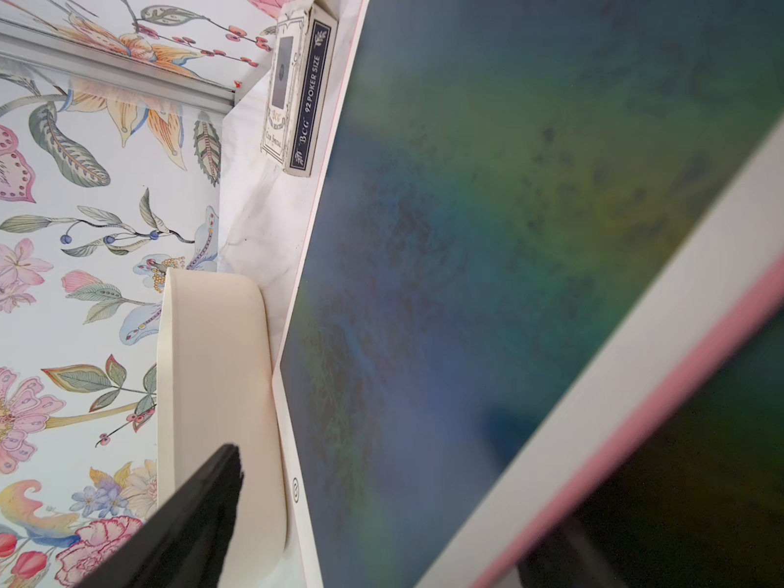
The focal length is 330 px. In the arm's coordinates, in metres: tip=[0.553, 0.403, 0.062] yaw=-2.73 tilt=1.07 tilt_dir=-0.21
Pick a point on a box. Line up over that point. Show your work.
Box: pixel (306, 27)
Going straight down, the gripper lands at: (371, 470)
Error right in the image ≈ -0.091 m
Error up in the image ≈ 0.196 m
Image right, in the arm's axes = (cos(yaw), sin(yaw)) = (cos(-2.73), sin(-2.73)) = (-0.916, -0.400)
Image up, in the arm's axes = (-sin(yaw), cos(yaw)) = (0.400, -0.916)
Move = error right × image right + error up × image up = -0.091 × (-0.916, -0.400) + 0.196 × (0.400, -0.916) = (0.162, -0.143) m
Goal = tip + move = (0.553, 0.403) + (0.162, -0.143) = (0.715, 0.260) m
Length of the move = √(0.162² + (-0.143)²) = 0.216 m
Already lined up (within 0.02 m)? 0.216 ≥ 0.02, so no
